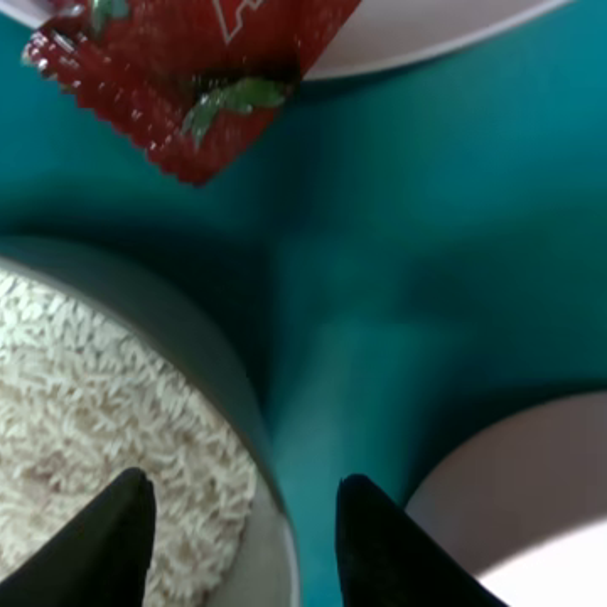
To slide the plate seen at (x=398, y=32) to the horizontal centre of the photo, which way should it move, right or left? left
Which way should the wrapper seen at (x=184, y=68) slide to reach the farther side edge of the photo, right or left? right
